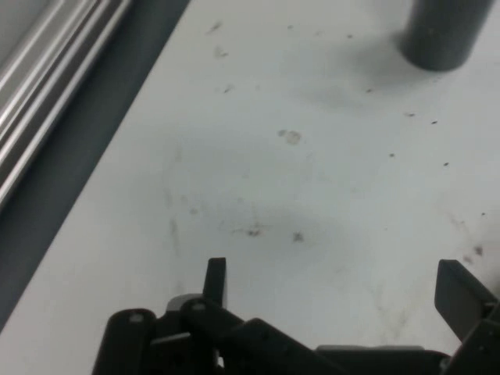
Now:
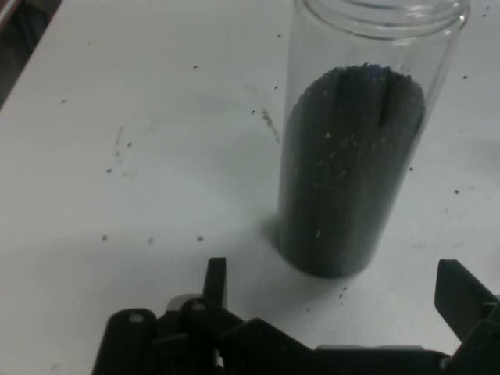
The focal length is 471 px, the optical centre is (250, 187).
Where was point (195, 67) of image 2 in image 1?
out of view
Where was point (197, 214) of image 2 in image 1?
[347, 23]
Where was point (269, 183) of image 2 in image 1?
[401, 11]
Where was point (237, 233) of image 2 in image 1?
[372, 38]
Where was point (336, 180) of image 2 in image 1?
out of view
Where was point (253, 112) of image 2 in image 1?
out of view
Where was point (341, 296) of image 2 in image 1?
[433, 82]
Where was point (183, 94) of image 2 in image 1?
out of view
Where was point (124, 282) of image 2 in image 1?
[297, 54]
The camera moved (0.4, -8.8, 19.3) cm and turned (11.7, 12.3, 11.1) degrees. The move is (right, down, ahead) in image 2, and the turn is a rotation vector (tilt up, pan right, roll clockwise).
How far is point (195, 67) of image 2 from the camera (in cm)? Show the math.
Same point in image 1: out of view, so can't triangulate
Depth by eye ≈ 42.3 cm
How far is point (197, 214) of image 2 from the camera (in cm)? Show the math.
Same point in image 1: (347, 23)
Lens distortion: small
With the camera's turn undone = (347, 23) rotated by (-11.7, -12.3, -11.1) degrees = (220, 121)
Shift in y = 121 − 214 = -93 px
Pixels from centre = 121 − 187 = -66 px
Depth = (focal length × move down − pixels from centre × move ahead) ÷ shift = (471 × (-8.8) − (-66) × 19.3) ÷ (-93) = (-4144.8 − (-1273.8)) ÷ (-93) = -2871 ÷ (-93) = 30.9 cm
